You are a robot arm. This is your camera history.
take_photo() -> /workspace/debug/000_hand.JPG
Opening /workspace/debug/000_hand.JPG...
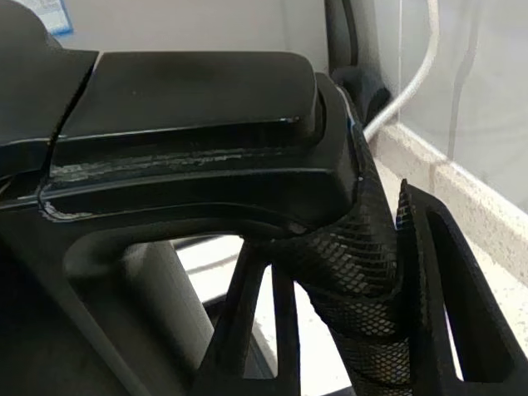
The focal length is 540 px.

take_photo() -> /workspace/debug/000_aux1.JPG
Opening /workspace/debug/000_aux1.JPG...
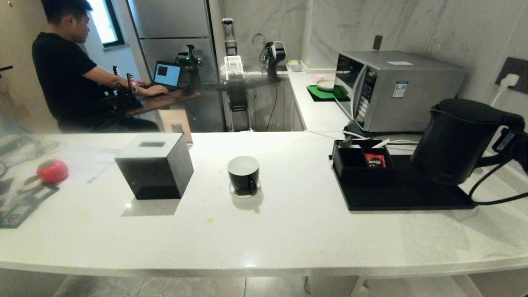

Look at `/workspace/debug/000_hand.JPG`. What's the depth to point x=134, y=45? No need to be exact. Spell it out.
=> forty-five centimetres
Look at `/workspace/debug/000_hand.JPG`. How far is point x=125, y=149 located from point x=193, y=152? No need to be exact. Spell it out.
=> one centimetre
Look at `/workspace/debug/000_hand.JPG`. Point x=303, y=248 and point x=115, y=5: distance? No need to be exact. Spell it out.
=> thirty-nine centimetres
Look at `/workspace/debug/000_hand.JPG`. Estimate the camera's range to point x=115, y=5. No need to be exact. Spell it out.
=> forty-four centimetres
